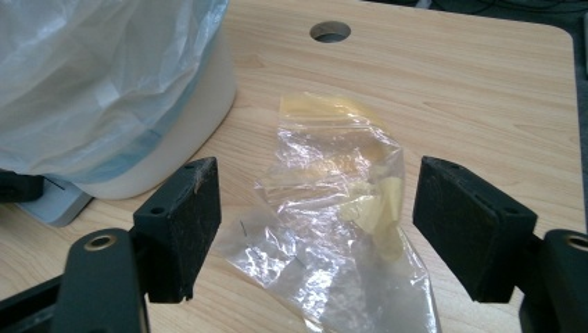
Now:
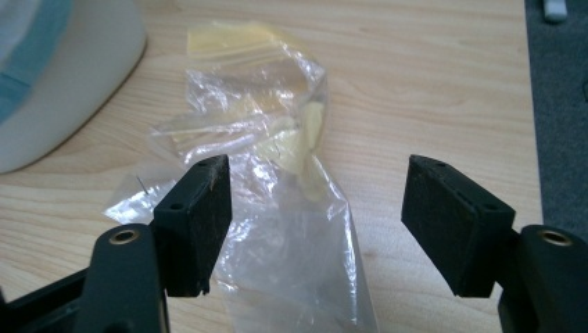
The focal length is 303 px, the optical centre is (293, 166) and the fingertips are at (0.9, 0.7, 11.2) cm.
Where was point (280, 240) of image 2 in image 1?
[357, 290]
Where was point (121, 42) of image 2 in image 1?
[221, 97]
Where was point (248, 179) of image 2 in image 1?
[330, 233]
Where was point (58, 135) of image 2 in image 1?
[167, 172]
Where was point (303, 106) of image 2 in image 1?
[382, 176]
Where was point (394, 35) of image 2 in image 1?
[455, 112]
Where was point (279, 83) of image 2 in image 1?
[357, 150]
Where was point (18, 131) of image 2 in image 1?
[144, 169]
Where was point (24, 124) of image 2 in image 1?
[149, 164]
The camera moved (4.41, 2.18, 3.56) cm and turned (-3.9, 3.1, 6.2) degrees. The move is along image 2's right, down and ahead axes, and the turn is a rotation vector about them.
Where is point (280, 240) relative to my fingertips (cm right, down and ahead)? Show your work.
In image 1: (357, 290)
Lens distortion: small
With the camera's turn undone = (357, 290) rotated by (3.9, -3.1, -6.2) degrees = (350, 259)
Shift in x = 350 - 280 = 70 px
Pixels from centre = 350 - 293 = 57 px
Depth = (focal length · move right - pixels from centre · move ahead) / shift = (303 · 4.41 - 57 · 3.56) / 70 = (1336.23 - 202.92) / 70 = 1133.31 / 70 = 16.2 cm
Right of the camera = (x - centre x) · depth / focal length = (280 - 293) · 16.2 / 303 = -0.7 cm
Down from the camera = (y - centre y) · depth / focal length = (240 - 166) · 16.2 / 303 = 4.0 cm
From the fingertips = (right, down, depth) - fingertips = (-0.7, 4.0, 16.2) - (0.9, 0.7, 11.2) = (-1.6, 3.3, 5.0) cm
Between the fingers? no
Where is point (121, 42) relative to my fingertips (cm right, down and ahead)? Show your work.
In image 1: (221, 97)
Lens distortion: small
With the camera's turn undone = (221, 97) rotated by (3.9, -3.1, -6.2) degrees = (194, 83)
Shift in x = 194 - 121 = 73 px
Pixels from centre = 194 - 293 = -99 px
Depth = (focal length · move right - pixels from centre · move ahead) / shift = (303 · 4.41 - (-99) · 3.56) / 73 = (1336.23 - (-352.44)) / 73 = 1688.67 / 73 = 23.1 cm
Right of the camera ≈ -13.2 cm
Down from the camera ≈ -9.6 cm
From the fingertips = (right, down, depth) - fingertips = (-13.2, -9.6, 23.1) - (0.9, 0.7, 11.2) = (-14.1, -10.3, 11.9) cm
Between the fingers? no
